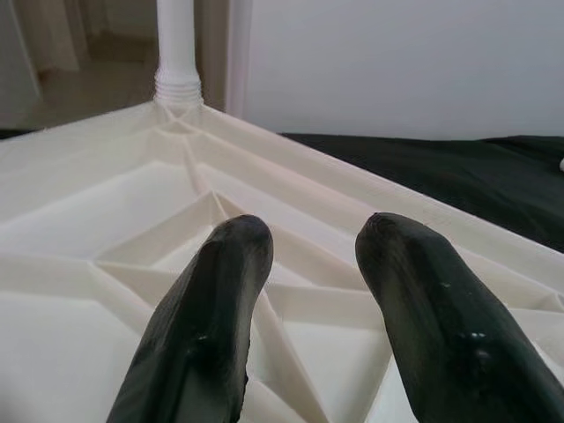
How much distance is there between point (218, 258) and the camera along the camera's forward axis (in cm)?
7.3

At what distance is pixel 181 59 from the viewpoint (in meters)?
0.35

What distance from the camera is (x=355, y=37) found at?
460 millimetres

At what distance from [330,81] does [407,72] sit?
0.11 metres

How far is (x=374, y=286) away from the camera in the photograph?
0.302 ft

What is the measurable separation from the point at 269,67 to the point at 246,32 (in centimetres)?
4.9

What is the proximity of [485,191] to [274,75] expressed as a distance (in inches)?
13.61

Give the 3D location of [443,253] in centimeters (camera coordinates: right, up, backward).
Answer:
(3.2, -0.9, -7.1)

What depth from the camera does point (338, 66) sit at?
476 mm

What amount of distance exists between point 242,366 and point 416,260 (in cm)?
4.0

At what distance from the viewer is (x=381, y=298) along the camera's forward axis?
8.8 centimetres

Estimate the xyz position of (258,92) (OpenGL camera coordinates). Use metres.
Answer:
(-0.034, 0.155, -0.469)

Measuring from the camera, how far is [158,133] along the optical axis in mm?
364

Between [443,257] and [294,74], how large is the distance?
0.44m

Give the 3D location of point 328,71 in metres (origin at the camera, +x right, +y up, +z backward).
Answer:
(0.058, 0.185, -0.477)

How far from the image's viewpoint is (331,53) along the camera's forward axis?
1.529 feet

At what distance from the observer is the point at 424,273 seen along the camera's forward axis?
0.220 feet
